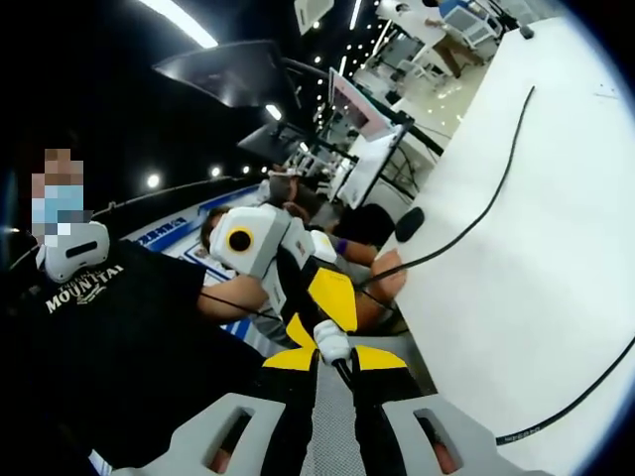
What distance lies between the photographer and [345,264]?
710 mm

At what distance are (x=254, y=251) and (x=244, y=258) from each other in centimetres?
1.2

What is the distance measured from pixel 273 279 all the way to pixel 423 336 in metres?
0.257

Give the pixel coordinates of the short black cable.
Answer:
[346, 374]

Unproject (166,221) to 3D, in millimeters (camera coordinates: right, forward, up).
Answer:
(-1417, 1443, 219)

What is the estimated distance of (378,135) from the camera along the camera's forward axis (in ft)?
2.023

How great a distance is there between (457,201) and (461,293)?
0.203 metres

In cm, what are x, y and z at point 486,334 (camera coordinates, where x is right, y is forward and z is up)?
(20.2, 19.0, -11.2)

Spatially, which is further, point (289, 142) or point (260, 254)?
point (289, 142)

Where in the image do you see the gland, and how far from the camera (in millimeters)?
[329,342], 112 millimeters

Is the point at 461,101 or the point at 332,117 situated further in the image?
the point at 332,117

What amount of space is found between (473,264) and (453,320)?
0.093 m

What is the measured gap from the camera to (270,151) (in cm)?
111.9

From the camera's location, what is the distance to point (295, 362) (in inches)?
3.30

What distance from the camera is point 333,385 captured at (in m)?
0.259

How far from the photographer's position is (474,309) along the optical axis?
229 mm

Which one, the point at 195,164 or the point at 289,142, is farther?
the point at 195,164

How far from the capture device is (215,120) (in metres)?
1.997

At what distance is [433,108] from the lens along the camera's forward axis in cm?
250.9
